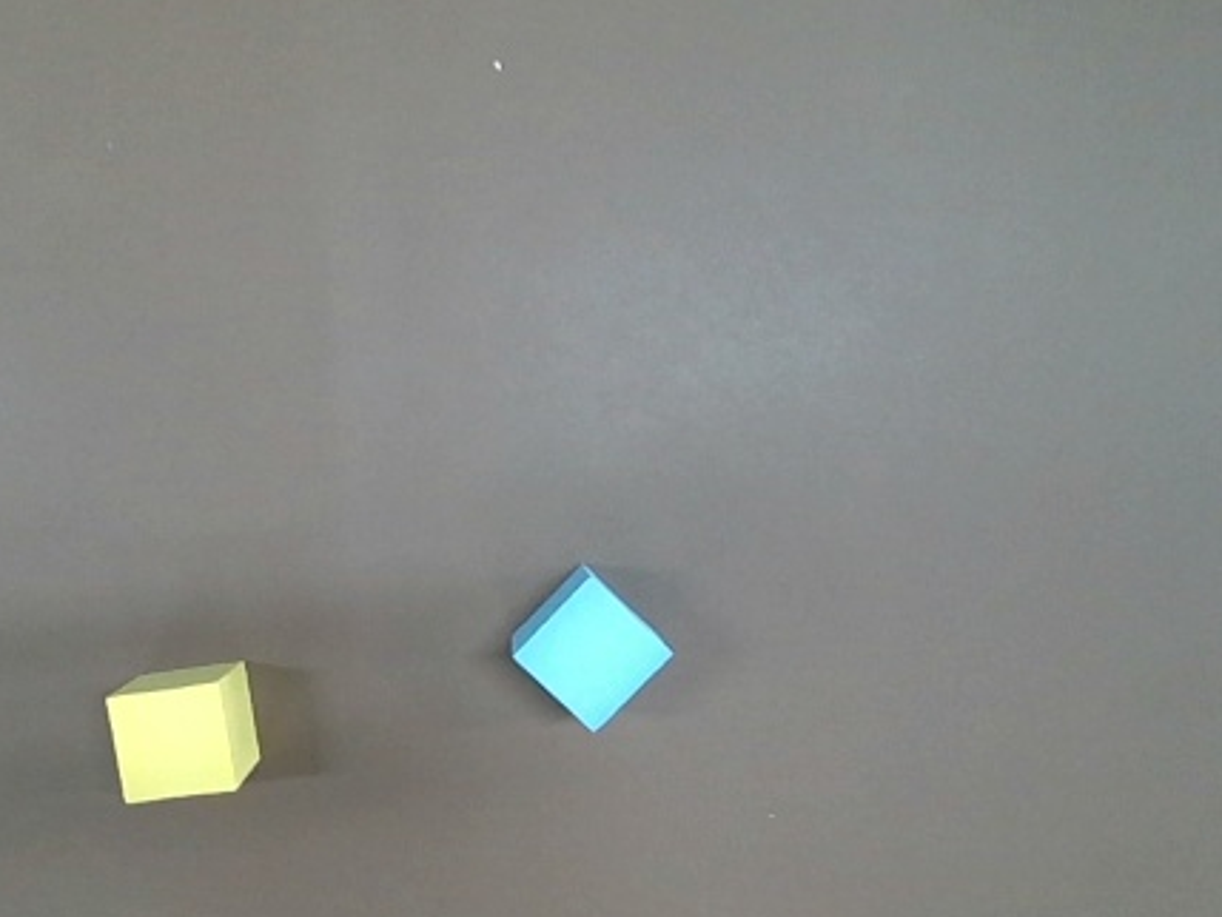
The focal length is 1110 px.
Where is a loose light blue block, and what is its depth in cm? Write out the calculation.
Pixel: (588, 647)
Opposite edges: (546, 690), (629, 608)
Span in pixels = √((629 - 546)² + (690 - 608)²) = 117 px
Real span ≈ 6.1 cm
Distance = focal length · real span / span in pixels = 1110 · 6.1 / 117 = 57.9 cm
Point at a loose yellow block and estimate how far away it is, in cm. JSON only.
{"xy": [183, 727], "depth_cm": 58.7}
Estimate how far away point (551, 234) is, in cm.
60.7
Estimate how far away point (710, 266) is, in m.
0.605
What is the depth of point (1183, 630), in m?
0.618
